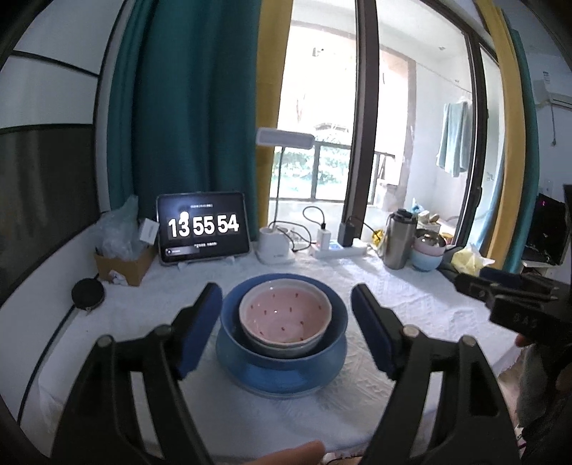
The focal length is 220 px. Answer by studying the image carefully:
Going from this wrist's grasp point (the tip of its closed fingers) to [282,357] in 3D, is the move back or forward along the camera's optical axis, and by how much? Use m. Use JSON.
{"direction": "forward", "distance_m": 0.098}

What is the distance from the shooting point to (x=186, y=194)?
1.736ft

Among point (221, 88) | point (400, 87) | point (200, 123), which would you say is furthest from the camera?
point (400, 87)

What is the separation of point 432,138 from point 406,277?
2.44 meters

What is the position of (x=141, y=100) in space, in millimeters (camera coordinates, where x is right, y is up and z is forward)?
(-382, 346, 413)

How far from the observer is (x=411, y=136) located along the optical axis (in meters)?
2.03

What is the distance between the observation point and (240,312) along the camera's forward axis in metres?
0.26

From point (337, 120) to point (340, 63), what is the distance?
679 millimetres

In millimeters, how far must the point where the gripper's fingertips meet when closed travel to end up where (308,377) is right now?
173

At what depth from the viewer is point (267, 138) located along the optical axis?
491 mm

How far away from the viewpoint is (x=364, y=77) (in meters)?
0.61

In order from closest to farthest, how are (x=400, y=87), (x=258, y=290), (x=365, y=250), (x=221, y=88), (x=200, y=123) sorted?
(x=258, y=290) < (x=221, y=88) < (x=200, y=123) < (x=365, y=250) < (x=400, y=87)

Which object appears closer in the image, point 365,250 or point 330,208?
point 365,250

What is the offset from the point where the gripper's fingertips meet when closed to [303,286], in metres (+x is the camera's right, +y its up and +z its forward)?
(0.028, -0.047, 0.185)

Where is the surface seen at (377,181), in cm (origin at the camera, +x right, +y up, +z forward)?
(109.9, 58.6, 238.5)

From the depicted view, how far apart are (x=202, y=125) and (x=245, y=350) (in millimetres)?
539

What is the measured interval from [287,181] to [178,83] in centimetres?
183.3

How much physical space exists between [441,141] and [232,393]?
7.714ft

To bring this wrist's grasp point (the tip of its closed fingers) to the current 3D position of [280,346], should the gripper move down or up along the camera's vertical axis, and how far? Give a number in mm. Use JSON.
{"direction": "down", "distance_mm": 96}

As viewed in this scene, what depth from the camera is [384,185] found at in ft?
7.45

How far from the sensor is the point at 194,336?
0.273ft

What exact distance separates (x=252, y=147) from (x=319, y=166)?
70.86 inches

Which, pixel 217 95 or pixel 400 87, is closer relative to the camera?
pixel 217 95

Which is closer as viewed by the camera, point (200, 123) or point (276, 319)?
point (276, 319)

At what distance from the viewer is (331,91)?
1898 millimetres

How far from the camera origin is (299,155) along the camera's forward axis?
2.13 m

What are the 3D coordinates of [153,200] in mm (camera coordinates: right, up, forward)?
(-375, 88, 544)
